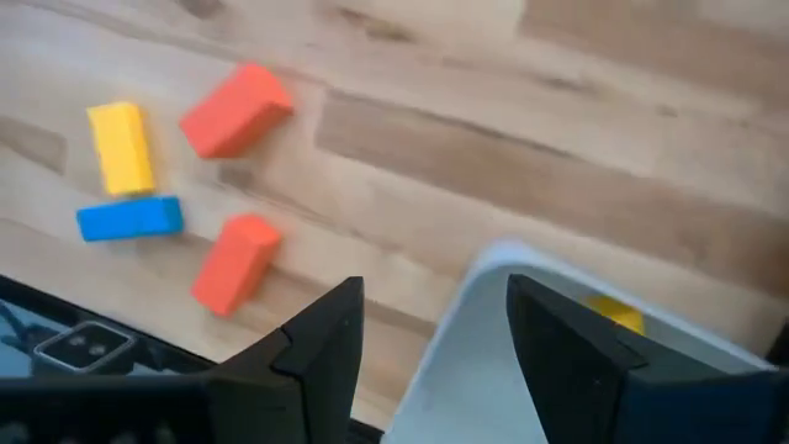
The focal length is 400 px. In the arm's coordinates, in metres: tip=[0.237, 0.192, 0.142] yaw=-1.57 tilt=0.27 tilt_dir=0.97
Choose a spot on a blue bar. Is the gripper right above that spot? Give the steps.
Blue bar: pixel (141, 217)
Where the gripper would land: (473, 204)
Gap right in the picture ≈ -0.229 m
Gap up in the picture ≈ -0.013 m
Picture right, in the arm's axes = (cos(yaw), sin(yaw)) = (cos(-1.57), sin(-1.57)) = (0.001, -1.000)
Picture up, in the arm's axes = (-sin(yaw), cos(yaw)) = (1.000, 0.001)
Move = gap right * picture right + gap up * picture up = -0.229 * (0.001, -1.000) + (-0.013) * (1.000, 0.001) = (-0.013, 0.229) m
Goal = tip + move = (0.237, 0.192) + (-0.013, 0.229) = (0.224, 0.421) m
Distance to move = sqrt((-0.013)^2 + 0.229^2) = 0.229 m
Lined up (within 0.02 m)? 0.229 >= 0.02, so no
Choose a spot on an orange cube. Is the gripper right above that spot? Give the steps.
Orange cube: pixel (248, 242)
Where the gripper would land: (473, 204)
Gap right in the picture ≈ -0.138 m
Gap up in the picture ≈ -0.023 m
Picture right, in the arm's axes = (cos(yaw), sin(yaw)) = (cos(-1.57), sin(-1.57)) = (0.001, -1.000)
Picture up, in the arm's axes = (-sin(yaw), cos(yaw)) = (1.000, 0.001)
Move = gap right * picture right + gap up * picture up = -0.138 * (0.001, -1.000) + (-0.023) * (1.000, 0.001) = (-0.023, 0.138) m
Goal = tip + move = (0.237, 0.192) + (-0.023, 0.138) = (0.214, 0.330) m
Distance to move = sqrt((-0.023)^2 + 0.138^2) = 0.140 m
Lined up (within 0.02 m)? 0.140 >= 0.02, so no
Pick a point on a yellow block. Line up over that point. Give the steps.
Yellow block: pixel (116, 117)
Where the gripper would land: (473, 204)
Gap right in the picture ≈ -0.240 m
Gap up in the picture ≈ 0.055 m
Picture right, in the arm's axes = (cos(yaw), sin(yaw)) = (cos(-1.57), sin(-1.57)) = (0.001, -1.000)
Picture up, in the arm's axes = (-sin(yaw), cos(yaw)) = (1.000, 0.001)
Move = gap right * picture right + gap up * picture up = -0.240 * (0.001, -1.000) + 0.055 * (1.000, 0.001) = (0.055, 0.240) m
Goal = tip + move = (0.237, 0.192) + (0.055, 0.240) = (0.292, 0.432) m
Distance to move = sqrt(0.055^2 + 0.240^2) = 0.246 m
Lined up already (within 0.02 m)? 0.246 >= 0.02, so no
